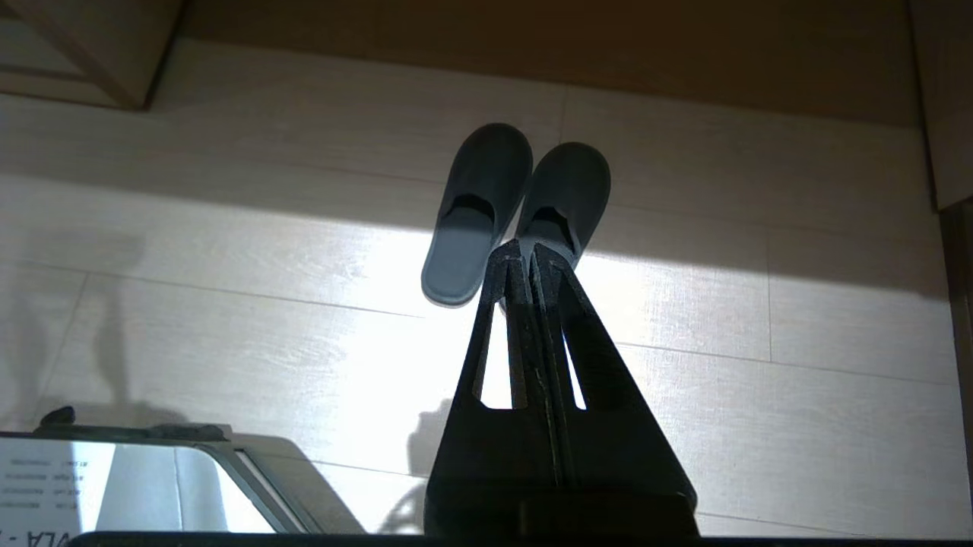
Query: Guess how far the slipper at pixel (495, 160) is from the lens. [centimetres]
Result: 66.0 cm.
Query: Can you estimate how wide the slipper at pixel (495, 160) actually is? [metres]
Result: 0.096 m.
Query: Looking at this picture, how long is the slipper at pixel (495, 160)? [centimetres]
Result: 26.9 cm.
